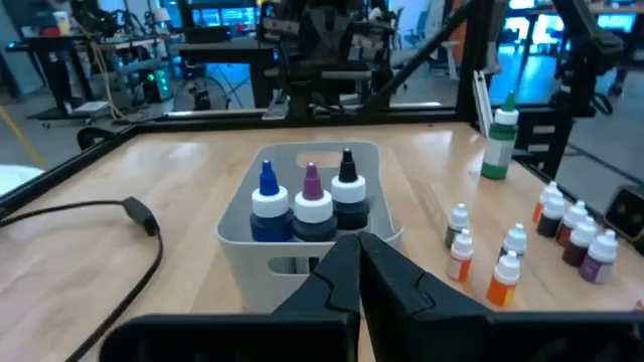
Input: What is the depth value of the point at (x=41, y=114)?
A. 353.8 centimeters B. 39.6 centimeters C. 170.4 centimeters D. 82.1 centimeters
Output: A. 353.8 centimeters
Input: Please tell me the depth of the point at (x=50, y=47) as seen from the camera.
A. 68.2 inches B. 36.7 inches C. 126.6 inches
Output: C. 126.6 inches
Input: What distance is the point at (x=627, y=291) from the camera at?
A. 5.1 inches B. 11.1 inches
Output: B. 11.1 inches
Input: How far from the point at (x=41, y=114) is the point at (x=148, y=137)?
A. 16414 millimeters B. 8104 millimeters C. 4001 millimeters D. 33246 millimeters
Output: C. 4001 millimeters
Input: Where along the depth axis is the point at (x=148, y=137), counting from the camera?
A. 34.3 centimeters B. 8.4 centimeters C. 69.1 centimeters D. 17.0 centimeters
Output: C. 69.1 centimeters
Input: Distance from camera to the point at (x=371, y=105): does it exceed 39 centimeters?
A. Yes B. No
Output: A. Yes
